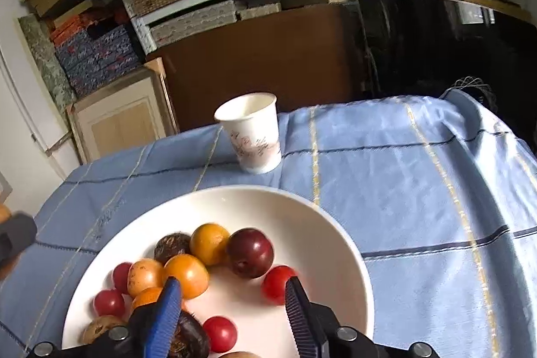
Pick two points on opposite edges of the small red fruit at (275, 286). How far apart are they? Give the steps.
Real size ≈ 2.9 cm
Opposite edges: (269, 301), (285, 265)
Size in pixels = √((285 − 269)² + (301 − 265)²) = 39 px
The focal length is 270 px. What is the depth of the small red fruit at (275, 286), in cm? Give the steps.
Depth = focal length × real size ÷ size in pixels = 270 × 2.9 ÷ 39 = 20.1 cm
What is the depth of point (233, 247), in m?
0.203
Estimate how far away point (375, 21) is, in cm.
69.1
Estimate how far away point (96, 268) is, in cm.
24.3
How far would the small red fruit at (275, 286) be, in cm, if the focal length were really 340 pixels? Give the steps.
Depth = focal length × real size ÷ size in pixels = 340 × 2.9 ÷ 39 = 25.3 cm
